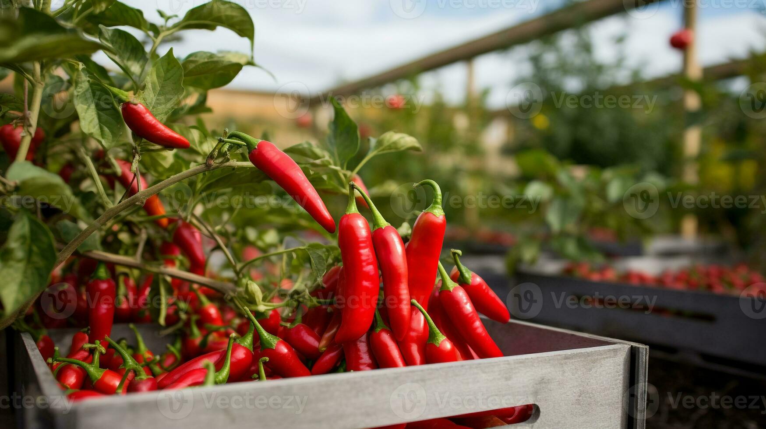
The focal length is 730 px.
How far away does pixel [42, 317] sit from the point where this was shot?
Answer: 64 centimeters
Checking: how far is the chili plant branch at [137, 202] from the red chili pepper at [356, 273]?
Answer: 16 centimeters
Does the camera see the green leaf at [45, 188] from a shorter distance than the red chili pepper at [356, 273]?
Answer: yes
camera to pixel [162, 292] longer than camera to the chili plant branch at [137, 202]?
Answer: yes
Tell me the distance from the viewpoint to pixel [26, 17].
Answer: 41 centimeters
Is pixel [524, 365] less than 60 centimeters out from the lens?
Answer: yes
